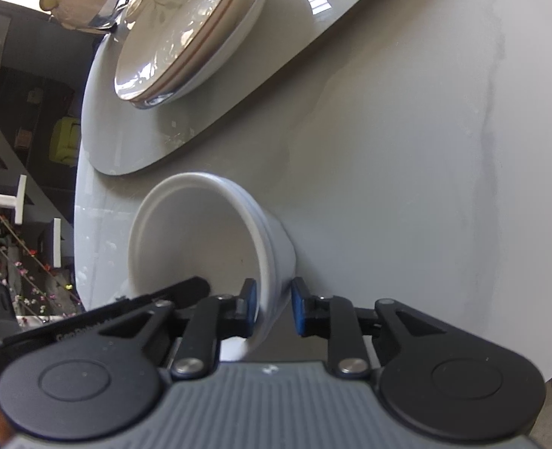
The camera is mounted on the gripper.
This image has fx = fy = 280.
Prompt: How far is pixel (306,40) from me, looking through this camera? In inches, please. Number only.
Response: 6.8

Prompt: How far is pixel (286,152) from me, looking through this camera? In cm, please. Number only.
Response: 19.9

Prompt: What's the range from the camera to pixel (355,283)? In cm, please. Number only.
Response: 16.7

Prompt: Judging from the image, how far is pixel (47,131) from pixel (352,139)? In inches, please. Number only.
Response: 94.4

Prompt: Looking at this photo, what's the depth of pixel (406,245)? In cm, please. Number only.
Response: 15.2

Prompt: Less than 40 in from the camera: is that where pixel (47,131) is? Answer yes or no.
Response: no

